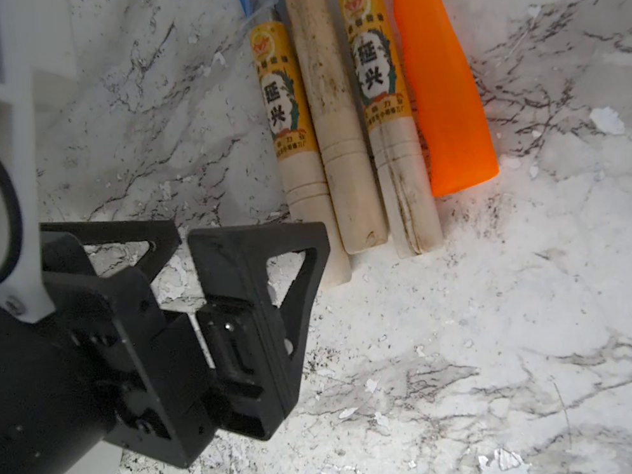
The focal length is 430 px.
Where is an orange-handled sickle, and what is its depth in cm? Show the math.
Position in the image: (452, 118)
Edges: (404, 54), (459, 42)
Size in pixels = √((459 − 404)² + (54 − 42)²) = 56 px
Physical size ≈ 2.5 cm
Distance from the camera = focal length × physical size ÷ size in pixels = 430 × 2.5 ÷ 56 = 19.2 cm
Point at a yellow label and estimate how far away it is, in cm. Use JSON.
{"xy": [274, 57], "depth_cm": 21.5}
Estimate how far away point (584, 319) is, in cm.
21.0
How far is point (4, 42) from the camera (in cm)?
10.9
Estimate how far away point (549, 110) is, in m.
0.201
